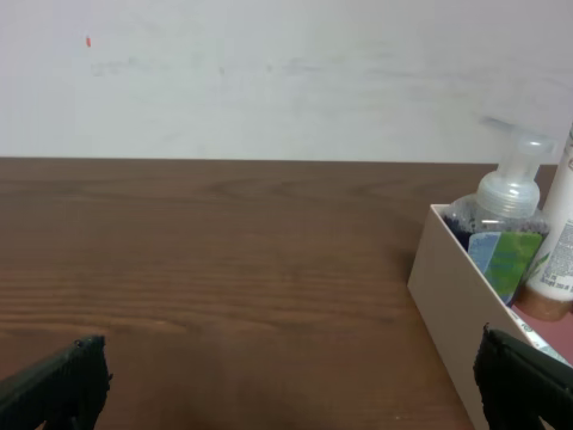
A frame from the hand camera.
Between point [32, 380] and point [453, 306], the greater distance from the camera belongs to point [453, 306].
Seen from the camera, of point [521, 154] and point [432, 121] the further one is point [432, 121].
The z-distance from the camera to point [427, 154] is 641 millimeters.
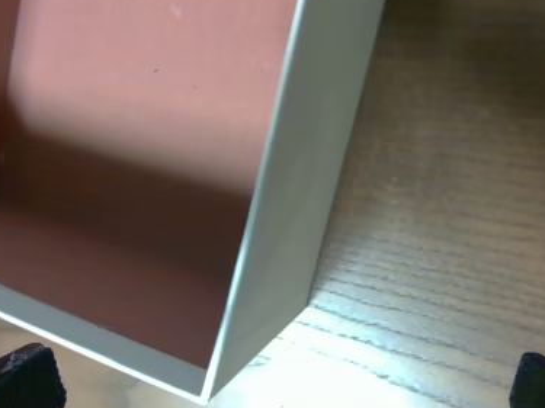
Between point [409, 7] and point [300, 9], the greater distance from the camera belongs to point [409, 7].
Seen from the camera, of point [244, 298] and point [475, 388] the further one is point [475, 388].
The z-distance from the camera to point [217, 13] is 212 millimeters.
